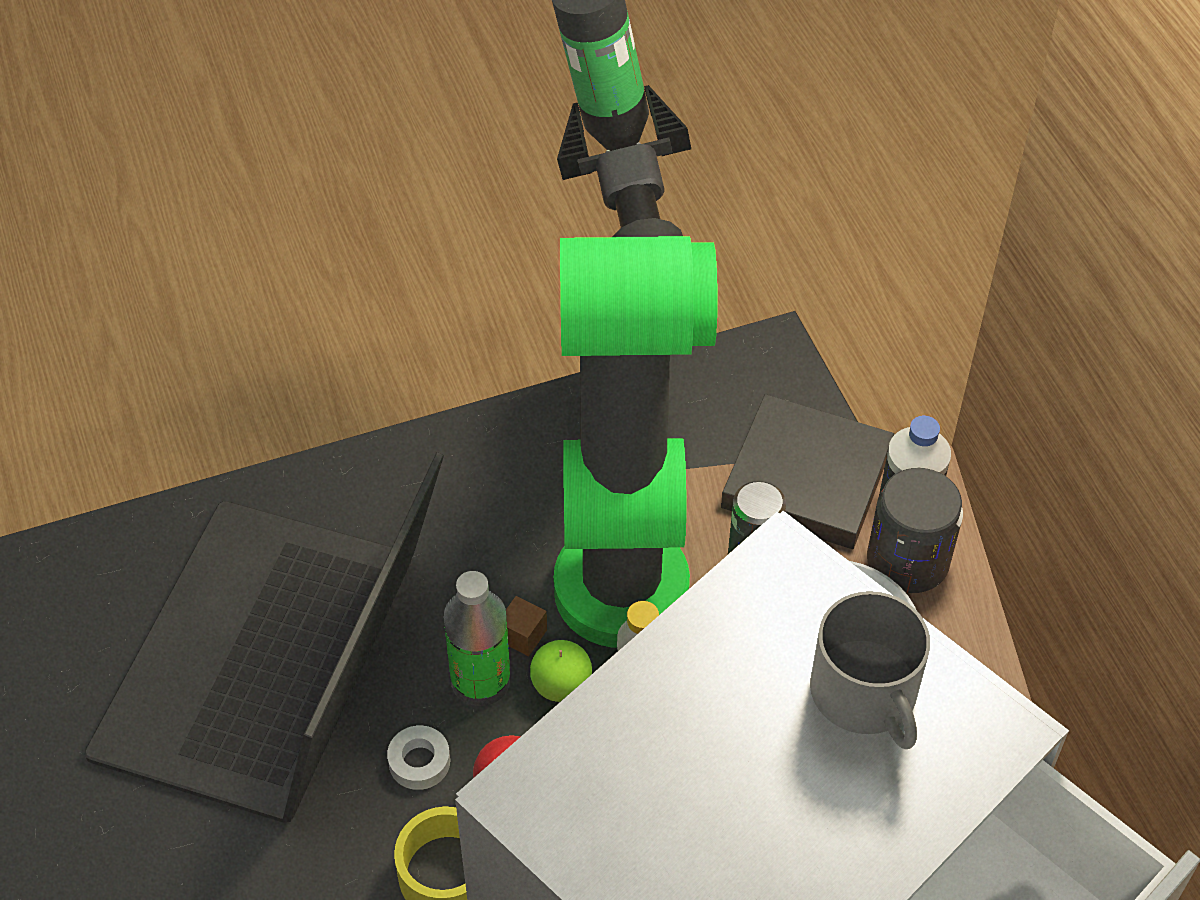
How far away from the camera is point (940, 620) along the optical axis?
2.034 m

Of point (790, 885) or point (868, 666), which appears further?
point (868, 666)

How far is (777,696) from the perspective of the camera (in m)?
1.607

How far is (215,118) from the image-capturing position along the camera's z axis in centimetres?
357.9

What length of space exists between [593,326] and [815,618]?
318mm

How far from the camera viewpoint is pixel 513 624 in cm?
198.7

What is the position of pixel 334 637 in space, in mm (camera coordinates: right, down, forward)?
(-271, 191, 2006)

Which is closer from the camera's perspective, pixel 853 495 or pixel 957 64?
pixel 853 495

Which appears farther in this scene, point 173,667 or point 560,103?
point 560,103

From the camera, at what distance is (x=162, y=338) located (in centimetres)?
326.7

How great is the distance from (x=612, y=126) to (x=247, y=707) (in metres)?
0.753

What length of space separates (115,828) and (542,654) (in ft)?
1.454

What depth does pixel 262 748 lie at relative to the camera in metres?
1.930

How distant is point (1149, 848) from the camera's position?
61.77 inches

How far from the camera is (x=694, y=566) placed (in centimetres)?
207.2

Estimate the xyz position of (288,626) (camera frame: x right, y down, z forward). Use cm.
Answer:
(-31.9, 18.1, 201.4)

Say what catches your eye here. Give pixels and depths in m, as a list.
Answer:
- laptop (255, 657): 1.990 m
- jar (915, 529): 1.964 m

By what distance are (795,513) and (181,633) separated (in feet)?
2.127
